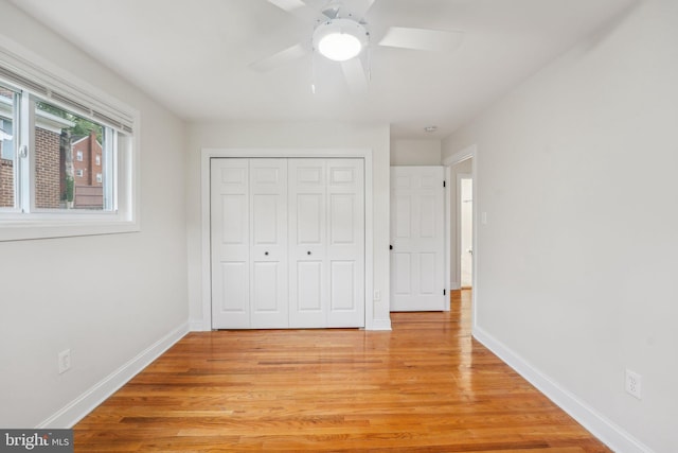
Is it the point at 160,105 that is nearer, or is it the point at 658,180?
the point at 658,180

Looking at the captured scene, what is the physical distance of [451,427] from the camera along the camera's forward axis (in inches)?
70.2

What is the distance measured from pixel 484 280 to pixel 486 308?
0.26 meters

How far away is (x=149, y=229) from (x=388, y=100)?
2361 mm

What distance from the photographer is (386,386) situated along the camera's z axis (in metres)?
2.20

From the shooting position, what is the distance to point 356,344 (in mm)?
2953

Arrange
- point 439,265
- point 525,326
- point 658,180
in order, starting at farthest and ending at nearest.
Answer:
point 439,265 → point 525,326 → point 658,180

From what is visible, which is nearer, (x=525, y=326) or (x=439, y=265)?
(x=525, y=326)

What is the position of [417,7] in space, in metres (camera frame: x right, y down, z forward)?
(0.40, -1.10, 1.51)

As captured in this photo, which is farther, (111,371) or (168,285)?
(168,285)

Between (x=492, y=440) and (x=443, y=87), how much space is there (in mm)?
2420

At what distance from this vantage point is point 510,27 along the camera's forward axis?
1.66m

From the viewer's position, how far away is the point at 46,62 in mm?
1646

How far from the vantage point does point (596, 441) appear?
5.48ft

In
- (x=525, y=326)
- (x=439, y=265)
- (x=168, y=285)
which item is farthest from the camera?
(x=439, y=265)

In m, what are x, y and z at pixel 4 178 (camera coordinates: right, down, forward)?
(-1.69, -0.24, 1.52)

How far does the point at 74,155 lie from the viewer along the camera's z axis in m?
1.97

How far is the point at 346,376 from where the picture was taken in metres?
2.35

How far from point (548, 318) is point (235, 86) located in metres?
2.89

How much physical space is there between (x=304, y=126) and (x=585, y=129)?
240 centimetres

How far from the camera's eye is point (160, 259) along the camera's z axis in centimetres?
274

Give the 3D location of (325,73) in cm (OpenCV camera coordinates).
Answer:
(-10, -110, 218)

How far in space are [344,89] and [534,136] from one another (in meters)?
1.49
